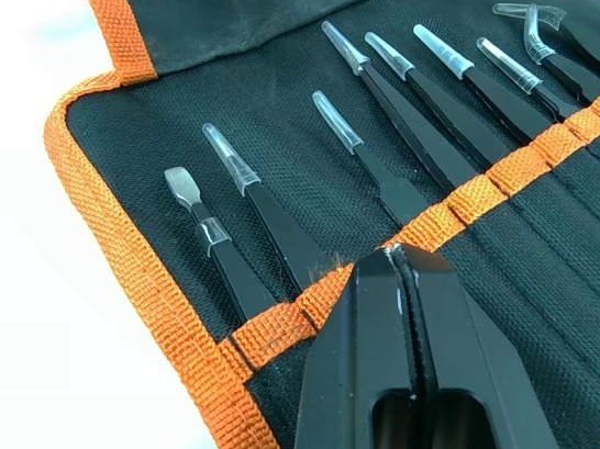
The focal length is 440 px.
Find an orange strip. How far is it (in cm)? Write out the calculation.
Position in the image: (133, 64)
Opposite edges: (101, 30), (134, 17)
Size in pixels = sqrt((134 - 101)**2 + (30 - 17)**2) = 35 px
Physical size ~ 1.1 cm
Depth = focal length * physical size / size in pixels = 440 * 1.1 / 35 = 13.8 cm
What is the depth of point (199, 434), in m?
0.089
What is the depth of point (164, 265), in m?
0.107
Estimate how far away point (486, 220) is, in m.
0.113
